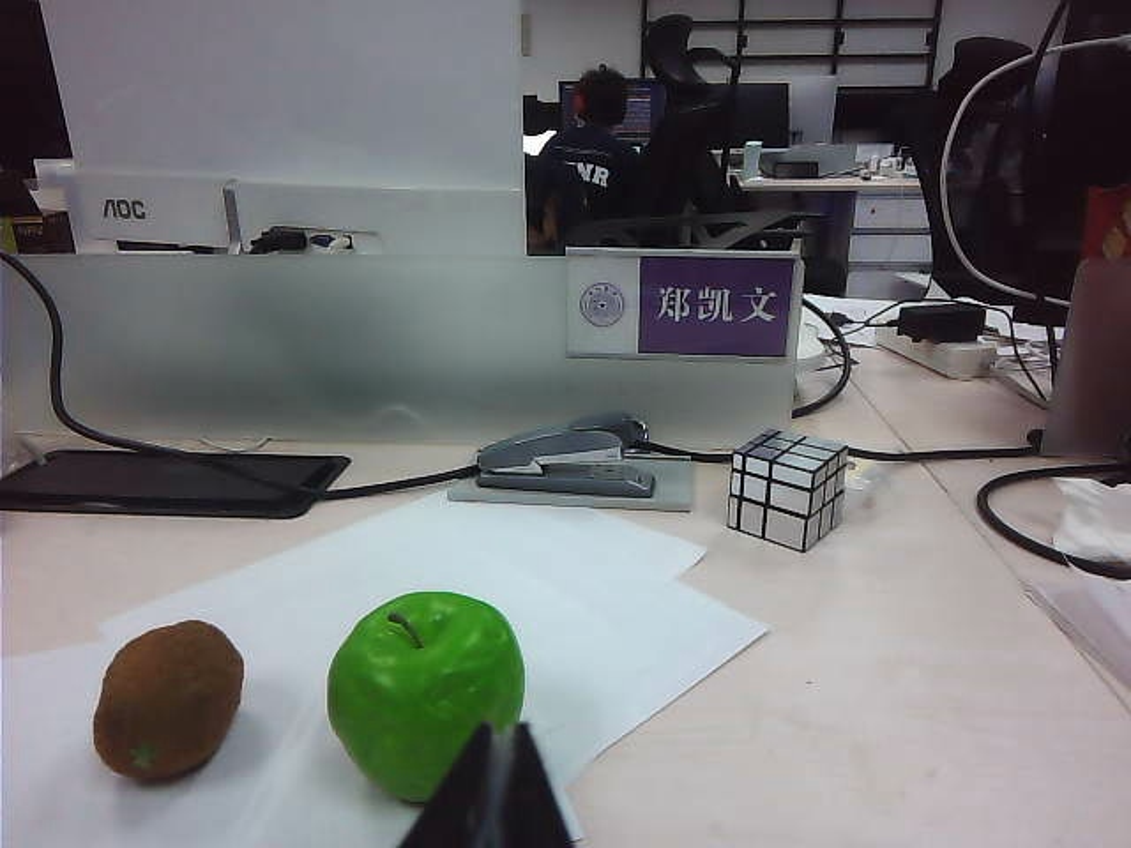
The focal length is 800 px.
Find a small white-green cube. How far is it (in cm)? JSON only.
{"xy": [787, 490], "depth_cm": 51.7}
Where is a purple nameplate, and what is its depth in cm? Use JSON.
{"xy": [688, 306], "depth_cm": 64.3}
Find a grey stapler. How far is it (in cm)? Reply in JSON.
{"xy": [566, 463], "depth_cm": 60.5}
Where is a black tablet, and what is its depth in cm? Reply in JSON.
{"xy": [168, 483], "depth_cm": 62.1}
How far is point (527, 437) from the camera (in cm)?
61.4
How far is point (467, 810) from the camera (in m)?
0.082
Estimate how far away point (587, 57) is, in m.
5.545
